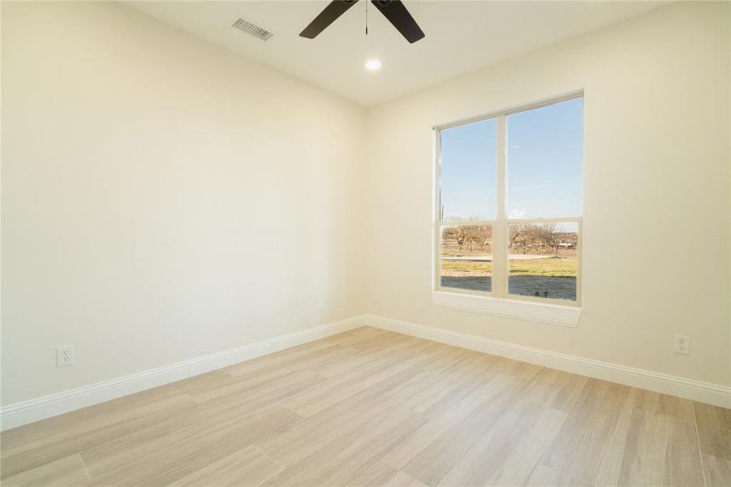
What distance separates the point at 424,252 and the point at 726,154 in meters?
2.49

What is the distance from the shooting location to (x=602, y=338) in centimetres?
272

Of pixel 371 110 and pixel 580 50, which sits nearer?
pixel 580 50

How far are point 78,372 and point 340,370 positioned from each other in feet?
6.08

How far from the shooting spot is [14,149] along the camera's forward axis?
2.01 m

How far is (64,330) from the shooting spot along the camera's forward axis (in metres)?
2.19

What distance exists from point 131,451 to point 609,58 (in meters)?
4.26

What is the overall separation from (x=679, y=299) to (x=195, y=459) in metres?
3.32

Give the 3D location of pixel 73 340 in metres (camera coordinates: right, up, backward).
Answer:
(-1.96, -0.65, -2.22)

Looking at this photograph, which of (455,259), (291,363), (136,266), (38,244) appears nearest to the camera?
(38,244)

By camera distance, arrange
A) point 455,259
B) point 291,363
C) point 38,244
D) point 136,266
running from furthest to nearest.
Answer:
point 455,259 > point 291,363 > point 136,266 > point 38,244

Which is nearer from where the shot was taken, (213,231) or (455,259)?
(213,231)

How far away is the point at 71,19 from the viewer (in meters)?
2.21

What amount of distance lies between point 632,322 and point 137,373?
12.5 feet

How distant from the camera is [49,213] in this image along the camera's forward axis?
2.13 metres

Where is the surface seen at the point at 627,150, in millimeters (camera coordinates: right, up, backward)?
(2073, 735, -2615)

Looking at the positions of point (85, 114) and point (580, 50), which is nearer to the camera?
point (85, 114)

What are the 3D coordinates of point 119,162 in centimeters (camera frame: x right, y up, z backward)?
(-179, 59, -241)

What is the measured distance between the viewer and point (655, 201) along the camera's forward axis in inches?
98.7

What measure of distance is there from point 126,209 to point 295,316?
183 centimetres

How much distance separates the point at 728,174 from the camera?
225 centimetres

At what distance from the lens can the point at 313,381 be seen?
267 centimetres

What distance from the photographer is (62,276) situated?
218 centimetres
